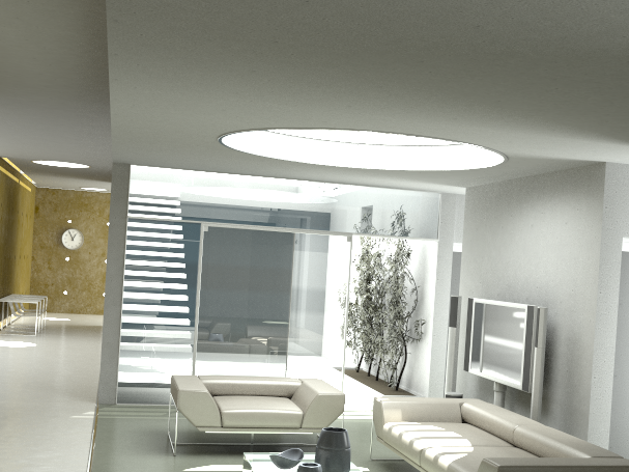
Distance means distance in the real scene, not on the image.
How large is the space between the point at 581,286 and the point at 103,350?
18.0 ft

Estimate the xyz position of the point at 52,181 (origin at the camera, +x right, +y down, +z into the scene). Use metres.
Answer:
(-6.20, -1.29, 22.47)

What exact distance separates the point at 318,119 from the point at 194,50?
1.93 metres

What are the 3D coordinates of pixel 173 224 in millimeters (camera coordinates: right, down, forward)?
(-1594, -124, 10630)

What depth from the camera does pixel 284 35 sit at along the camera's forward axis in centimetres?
412

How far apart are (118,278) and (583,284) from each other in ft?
17.4

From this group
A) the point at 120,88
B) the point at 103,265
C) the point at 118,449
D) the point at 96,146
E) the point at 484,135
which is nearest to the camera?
the point at 120,88

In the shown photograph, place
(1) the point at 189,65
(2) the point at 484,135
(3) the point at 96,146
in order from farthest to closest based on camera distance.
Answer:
(3) the point at 96,146 → (2) the point at 484,135 → (1) the point at 189,65

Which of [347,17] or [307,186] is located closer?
[347,17]

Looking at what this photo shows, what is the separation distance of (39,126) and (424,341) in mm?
5798

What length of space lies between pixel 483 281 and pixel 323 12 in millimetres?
6464

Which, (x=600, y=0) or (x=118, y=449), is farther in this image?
(x=118, y=449)

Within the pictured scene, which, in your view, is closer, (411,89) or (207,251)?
(411,89)

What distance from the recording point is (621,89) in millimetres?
4657

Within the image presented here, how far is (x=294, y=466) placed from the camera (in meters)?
6.67

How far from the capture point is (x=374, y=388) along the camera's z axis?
12134mm

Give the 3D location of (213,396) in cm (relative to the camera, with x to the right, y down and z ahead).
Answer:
(-94, 151, 867)

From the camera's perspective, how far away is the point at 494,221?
31.5 ft

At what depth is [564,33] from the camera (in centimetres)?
370

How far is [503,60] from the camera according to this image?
13.9ft

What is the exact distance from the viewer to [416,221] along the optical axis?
1123cm

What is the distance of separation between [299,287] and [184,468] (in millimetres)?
3772

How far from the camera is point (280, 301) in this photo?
1082 centimetres
